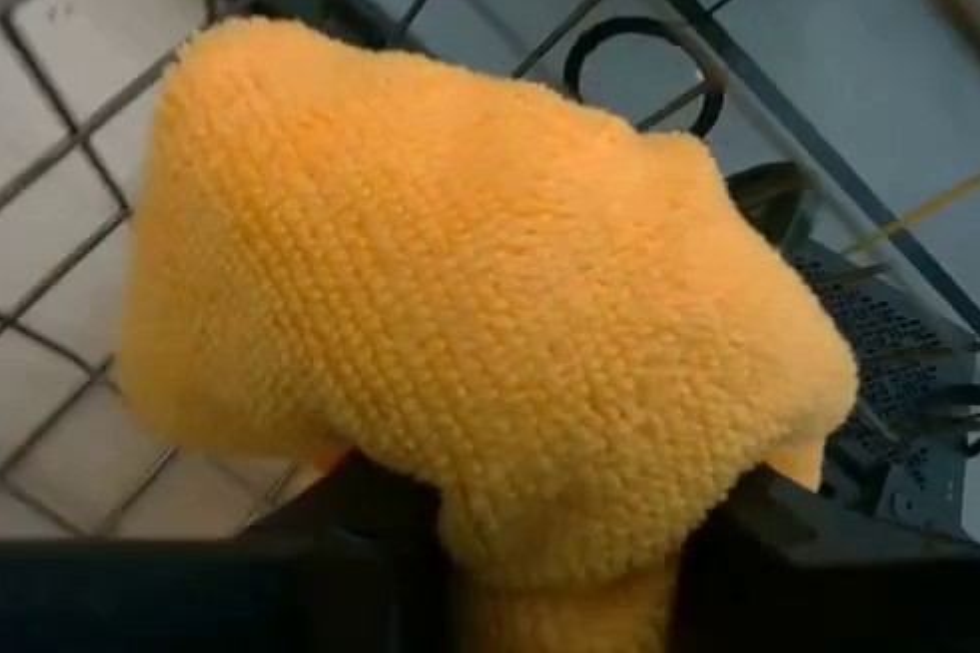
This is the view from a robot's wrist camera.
Image-frame vertical shift to point the jaws at the yellow cloth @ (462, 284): Up.
the yellow cloth camera distance: 7.2cm.
the yellow cloth left/right of gripper: Left.
